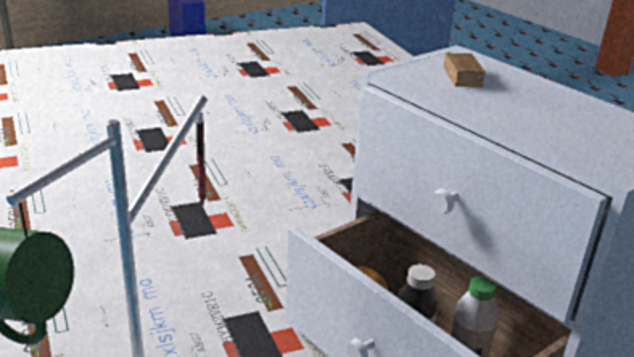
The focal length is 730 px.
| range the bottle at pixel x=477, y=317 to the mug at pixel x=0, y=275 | 524 millimetres |
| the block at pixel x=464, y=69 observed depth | 853 millimetres |
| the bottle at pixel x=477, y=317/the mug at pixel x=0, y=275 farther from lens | the bottle |
